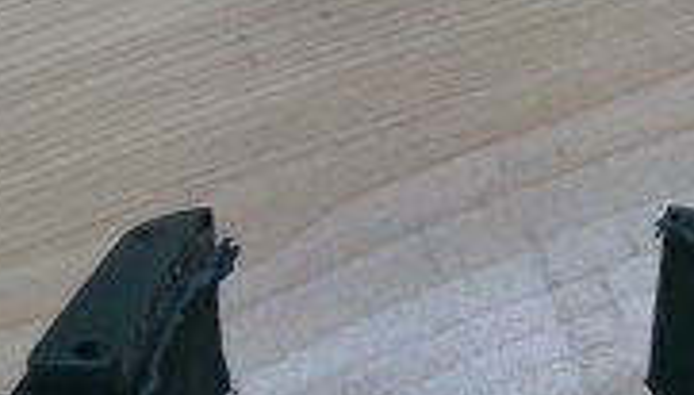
At what distance from the camera does the spot at pixel (603, 17) appear? Measure in millimetres.
Roughly 169 millimetres
Is it the spot at pixel (185, 224) or the spot at pixel (370, 212) that's closer to the camera?
The spot at pixel (185, 224)
What is the distance between the camera and the spot at pixel (28, 128)? Measure in millimetres.
Roughly 183 millimetres
Work out how far the spot at pixel (270, 304) is from the camera's viewpoint. Measure in millimetres.
Roughly 158 millimetres
Looking at this photo, what's the depth of the spot at pixel (44, 143)? Measure in millimetres.
Roughly 181 millimetres
